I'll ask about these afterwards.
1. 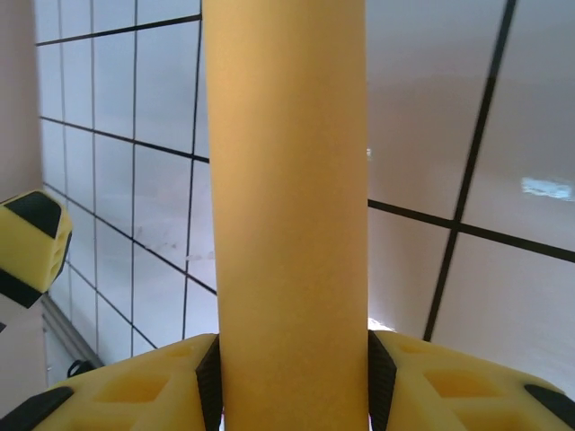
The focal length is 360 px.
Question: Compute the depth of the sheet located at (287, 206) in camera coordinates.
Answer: about 6.5 cm

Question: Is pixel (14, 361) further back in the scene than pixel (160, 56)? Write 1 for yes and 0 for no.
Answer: 1

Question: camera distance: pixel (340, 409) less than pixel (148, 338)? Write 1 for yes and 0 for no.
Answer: 1

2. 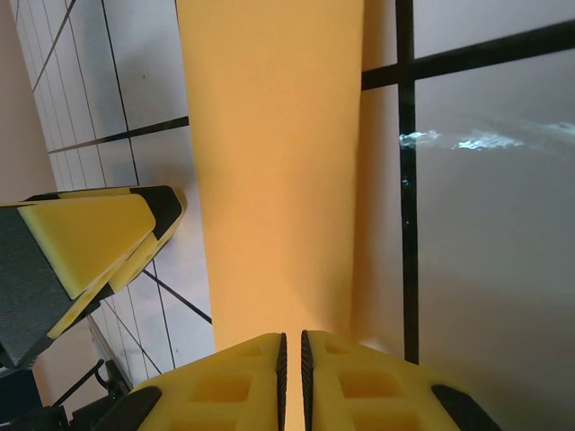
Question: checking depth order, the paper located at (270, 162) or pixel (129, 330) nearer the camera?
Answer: the paper located at (270, 162)

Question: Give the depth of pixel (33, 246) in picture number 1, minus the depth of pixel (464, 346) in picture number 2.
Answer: 12.1 cm

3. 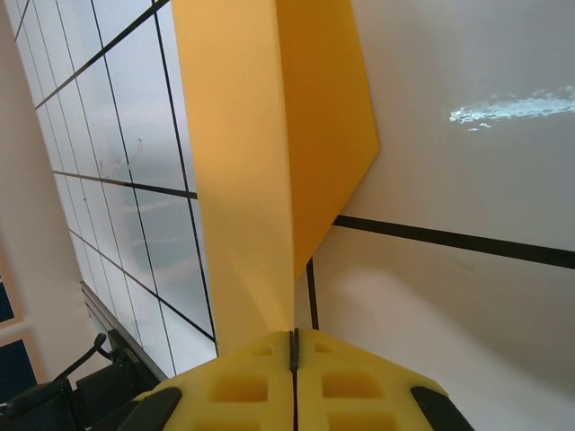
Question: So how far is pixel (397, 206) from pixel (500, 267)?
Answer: about 3.1 cm

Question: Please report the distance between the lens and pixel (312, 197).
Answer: about 12.2 cm

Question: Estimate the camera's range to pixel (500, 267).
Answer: about 8.6 cm

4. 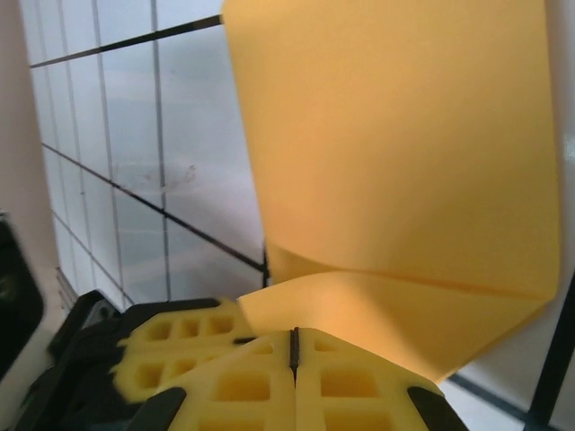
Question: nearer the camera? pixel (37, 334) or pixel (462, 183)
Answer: pixel (462, 183)

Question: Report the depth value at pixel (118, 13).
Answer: about 22.3 cm

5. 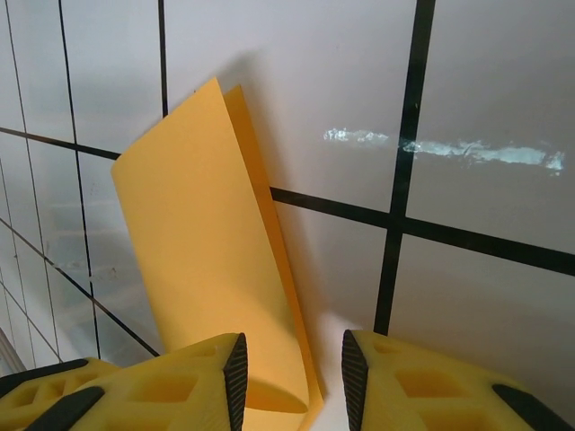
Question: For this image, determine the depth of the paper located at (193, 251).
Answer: about 13.4 cm

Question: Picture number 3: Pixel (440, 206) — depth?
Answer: about 9.4 cm

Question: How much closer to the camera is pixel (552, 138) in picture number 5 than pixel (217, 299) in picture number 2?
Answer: 10.4 cm

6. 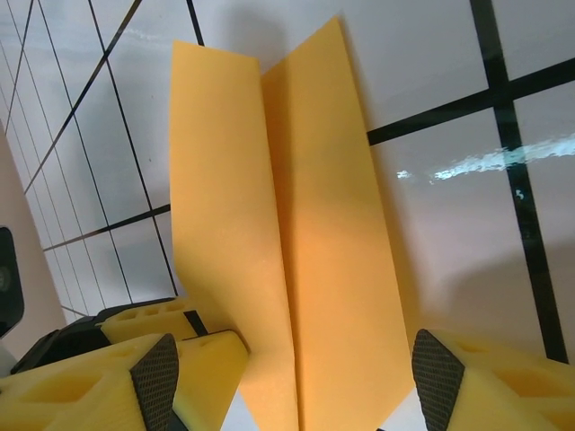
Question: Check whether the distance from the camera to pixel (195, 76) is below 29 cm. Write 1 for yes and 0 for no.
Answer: 1

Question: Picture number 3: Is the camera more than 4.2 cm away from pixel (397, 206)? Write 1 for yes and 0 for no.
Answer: 1

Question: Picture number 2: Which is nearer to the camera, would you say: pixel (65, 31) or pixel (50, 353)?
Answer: pixel (65, 31)

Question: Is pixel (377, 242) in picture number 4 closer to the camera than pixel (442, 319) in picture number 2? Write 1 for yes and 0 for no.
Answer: 0

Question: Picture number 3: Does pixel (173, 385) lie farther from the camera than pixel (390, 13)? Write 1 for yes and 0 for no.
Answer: 0

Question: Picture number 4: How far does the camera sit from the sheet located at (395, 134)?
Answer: about 9.6 cm

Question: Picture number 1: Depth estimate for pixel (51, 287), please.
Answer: about 59.9 cm

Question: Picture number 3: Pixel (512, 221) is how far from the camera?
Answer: about 8.1 cm

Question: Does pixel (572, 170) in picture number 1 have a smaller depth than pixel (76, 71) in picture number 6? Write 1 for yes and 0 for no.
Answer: 1

